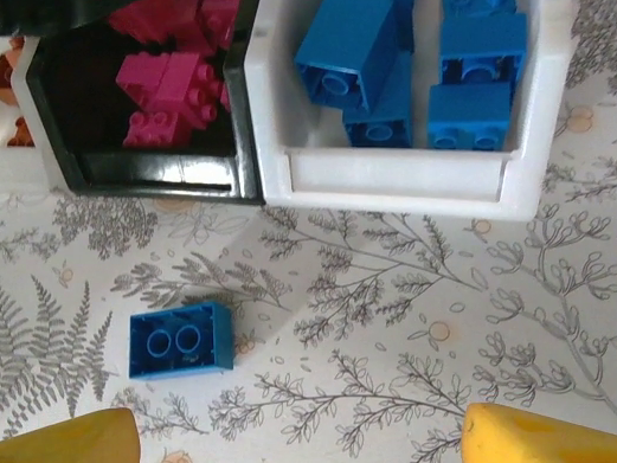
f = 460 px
- distance, fingertips to the single loose blue brick at 181,340: 14.5 centimeters
